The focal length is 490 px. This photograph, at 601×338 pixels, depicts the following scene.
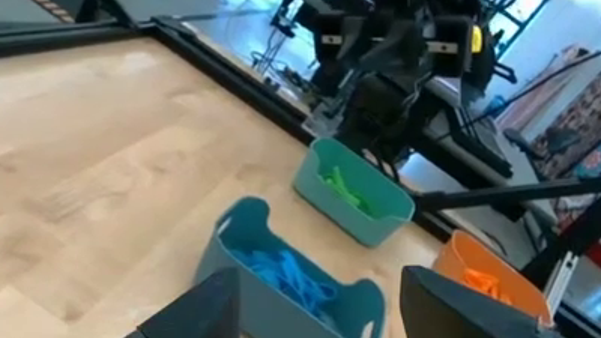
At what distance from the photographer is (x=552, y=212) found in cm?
109.0

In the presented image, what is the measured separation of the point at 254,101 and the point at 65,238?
0.48 metres

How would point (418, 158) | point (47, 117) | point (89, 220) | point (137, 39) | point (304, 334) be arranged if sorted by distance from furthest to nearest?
point (418, 158) → point (137, 39) → point (47, 117) → point (89, 220) → point (304, 334)

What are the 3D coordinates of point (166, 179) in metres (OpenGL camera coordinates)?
(-0.136, -0.011, -0.485)

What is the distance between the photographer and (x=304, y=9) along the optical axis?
3.810 ft

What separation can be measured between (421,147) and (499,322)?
109.2 centimetres

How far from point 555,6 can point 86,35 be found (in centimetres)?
560.1

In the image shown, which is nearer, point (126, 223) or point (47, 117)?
point (126, 223)

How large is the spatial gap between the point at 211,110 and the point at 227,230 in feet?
1.00

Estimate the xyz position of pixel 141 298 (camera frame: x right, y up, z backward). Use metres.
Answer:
(-0.116, -0.095, -0.345)

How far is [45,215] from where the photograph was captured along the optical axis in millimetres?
356

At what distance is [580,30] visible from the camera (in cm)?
520.5

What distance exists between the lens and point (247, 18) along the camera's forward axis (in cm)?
489.6

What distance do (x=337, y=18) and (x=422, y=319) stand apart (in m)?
0.54

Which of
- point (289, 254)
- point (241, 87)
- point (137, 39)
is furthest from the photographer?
point (241, 87)

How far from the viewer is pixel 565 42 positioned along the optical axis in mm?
5265

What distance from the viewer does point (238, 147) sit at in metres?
0.64

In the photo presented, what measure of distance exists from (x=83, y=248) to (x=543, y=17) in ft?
19.05

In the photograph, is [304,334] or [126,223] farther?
[126,223]

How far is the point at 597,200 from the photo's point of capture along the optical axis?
28.94 inches

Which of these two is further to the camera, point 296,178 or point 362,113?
point 362,113

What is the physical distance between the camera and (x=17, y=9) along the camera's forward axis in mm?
2655

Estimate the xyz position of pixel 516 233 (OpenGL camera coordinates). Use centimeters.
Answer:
(46.8, -14.2, -107.5)
